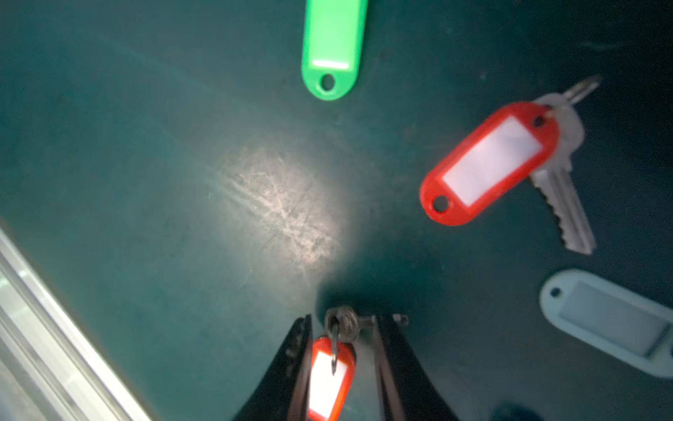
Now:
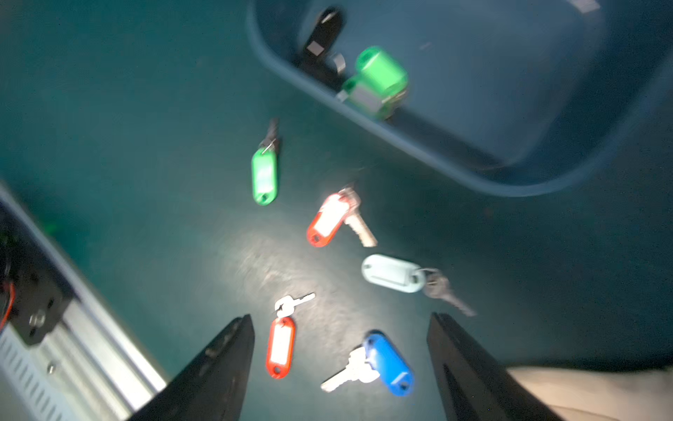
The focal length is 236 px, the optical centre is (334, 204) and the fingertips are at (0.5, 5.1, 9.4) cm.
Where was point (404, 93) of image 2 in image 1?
out of view
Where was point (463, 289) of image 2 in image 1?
out of view
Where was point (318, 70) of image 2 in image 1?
out of view
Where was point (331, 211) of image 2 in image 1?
[499, 145]
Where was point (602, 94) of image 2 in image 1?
out of view
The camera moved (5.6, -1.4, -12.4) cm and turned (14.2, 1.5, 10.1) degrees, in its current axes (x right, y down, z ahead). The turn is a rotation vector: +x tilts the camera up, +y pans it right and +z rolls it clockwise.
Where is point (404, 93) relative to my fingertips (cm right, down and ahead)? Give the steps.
In image 1: out of view, so can't triangulate
Depth ≈ 21.0 cm
Right of the camera ≈ 6.2 cm
Down from the camera ≈ -9.1 cm
Offset = (right, down, depth) − fingertips = (6.2, -9.1, 21.0) − (0.5, 5.1, 9.4) = (5.7, -14.2, 11.6) cm
Between the fingers? no
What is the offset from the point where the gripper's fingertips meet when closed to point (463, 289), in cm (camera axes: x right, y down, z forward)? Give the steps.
In image 1: out of view, so can't triangulate
Depth ≈ 19.0 cm
Right of the camera ≈ 10.4 cm
Down from the camera ≈ 6.5 cm
Offset = (right, down, depth) − fingertips = (10.4, 6.5, 19.0) − (0.5, 5.1, 9.4) = (9.9, 1.4, 9.6) cm
Between the fingers? no
